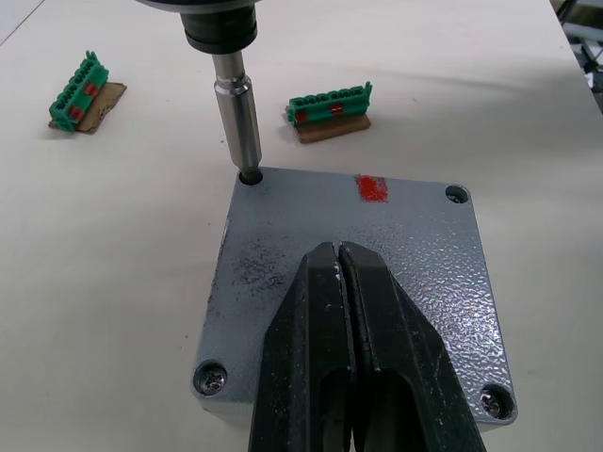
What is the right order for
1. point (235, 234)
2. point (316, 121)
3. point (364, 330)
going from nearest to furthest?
1. point (364, 330)
2. point (235, 234)
3. point (316, 121)

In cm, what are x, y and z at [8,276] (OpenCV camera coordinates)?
(-13.0, 2.3, 16.2)

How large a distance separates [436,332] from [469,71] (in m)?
0.259

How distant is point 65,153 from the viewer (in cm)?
20.4

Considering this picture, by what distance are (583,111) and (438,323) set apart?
0.242 m

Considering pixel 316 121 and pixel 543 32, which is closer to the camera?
pixel 316 121

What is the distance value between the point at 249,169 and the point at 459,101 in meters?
0.190

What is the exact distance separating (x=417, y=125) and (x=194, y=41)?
0.178 meters

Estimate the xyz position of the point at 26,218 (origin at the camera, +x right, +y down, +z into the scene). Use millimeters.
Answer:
(-135, -3, 179)

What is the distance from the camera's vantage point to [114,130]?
21.4 centimetres

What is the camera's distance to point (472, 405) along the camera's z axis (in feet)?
0.281

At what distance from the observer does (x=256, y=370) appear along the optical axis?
0.287ft

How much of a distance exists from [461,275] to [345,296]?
0.154 ft

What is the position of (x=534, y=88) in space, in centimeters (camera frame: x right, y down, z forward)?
(16.5, -9.8, 26.2)

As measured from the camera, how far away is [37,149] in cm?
20.5

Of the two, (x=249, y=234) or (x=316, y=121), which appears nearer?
(x=249, y=234)

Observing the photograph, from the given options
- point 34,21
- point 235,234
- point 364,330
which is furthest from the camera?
point 34,21

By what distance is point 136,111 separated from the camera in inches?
8.79

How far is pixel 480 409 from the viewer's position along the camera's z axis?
0.280ft

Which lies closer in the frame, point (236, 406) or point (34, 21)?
point (236, 406)

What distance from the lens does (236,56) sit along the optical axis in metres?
0.088

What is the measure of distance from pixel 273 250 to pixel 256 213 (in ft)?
0.047

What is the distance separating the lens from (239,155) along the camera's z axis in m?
0.114
